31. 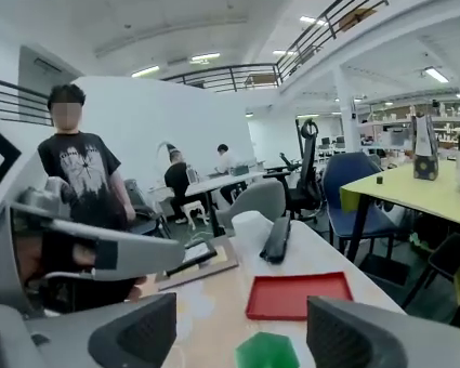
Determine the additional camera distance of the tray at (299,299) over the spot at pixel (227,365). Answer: Just about 0.09m.
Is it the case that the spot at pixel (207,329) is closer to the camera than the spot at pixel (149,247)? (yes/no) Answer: No.
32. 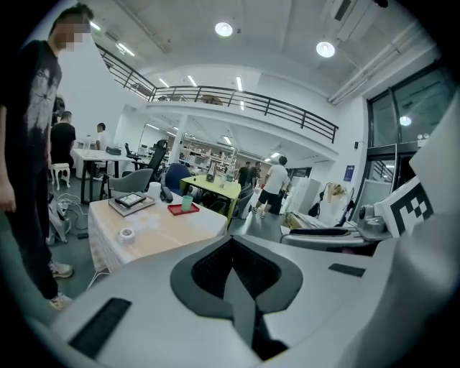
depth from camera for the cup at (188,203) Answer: The camera is 0.64m from the cup at (188,203).
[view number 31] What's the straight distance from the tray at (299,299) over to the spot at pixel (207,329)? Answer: ~0.18m
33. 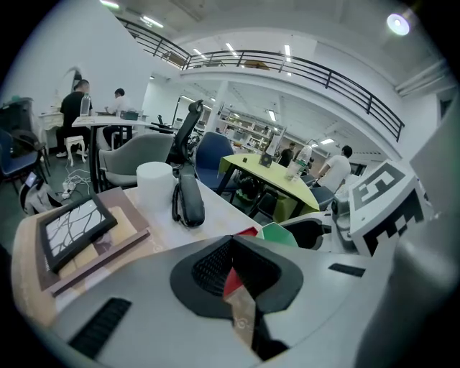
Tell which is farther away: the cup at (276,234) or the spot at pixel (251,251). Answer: The cup at (276,234), I'd say.
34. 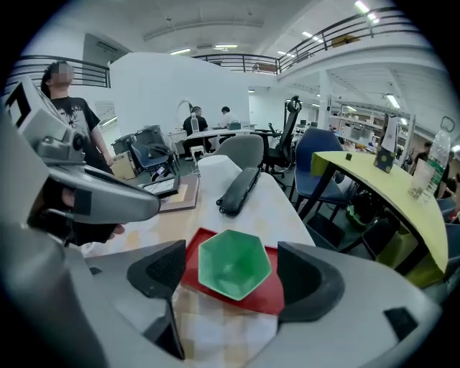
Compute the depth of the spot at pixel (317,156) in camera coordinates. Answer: I'd say 0.39m.
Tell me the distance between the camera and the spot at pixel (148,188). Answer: That's 0.31m.
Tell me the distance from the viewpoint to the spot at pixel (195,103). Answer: It's about 2.12m away.
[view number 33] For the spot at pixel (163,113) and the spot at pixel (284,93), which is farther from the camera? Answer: Looks like the spot at pixel (163,113).
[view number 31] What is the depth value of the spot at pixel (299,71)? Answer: 3.54m or so.
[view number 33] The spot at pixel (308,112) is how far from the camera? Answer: It's about 2.55m away.
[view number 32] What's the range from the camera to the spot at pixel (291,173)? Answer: Approximately 5.36m.
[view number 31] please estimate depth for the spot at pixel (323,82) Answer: I'd say 3.41m.
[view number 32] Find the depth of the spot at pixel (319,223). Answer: Roughly 1.92m from the viewpoint.
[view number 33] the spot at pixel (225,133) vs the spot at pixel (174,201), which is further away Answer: Farther: the spot at pixel (225,133)
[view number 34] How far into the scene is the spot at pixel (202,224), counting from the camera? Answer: The camera is 0.24m from the spot at pixel (202,224).
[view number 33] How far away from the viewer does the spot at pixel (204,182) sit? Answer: I'd say 0.90m.
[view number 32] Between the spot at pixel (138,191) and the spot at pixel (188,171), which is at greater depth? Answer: That's the spot at pixel (188,171).
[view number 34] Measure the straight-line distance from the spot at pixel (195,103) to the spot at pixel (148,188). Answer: I'd say 2.77m.
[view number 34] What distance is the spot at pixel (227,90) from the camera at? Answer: Somewhere near 2.10m.
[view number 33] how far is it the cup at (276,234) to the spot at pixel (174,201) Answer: Roughly 0.26m in a straight line.
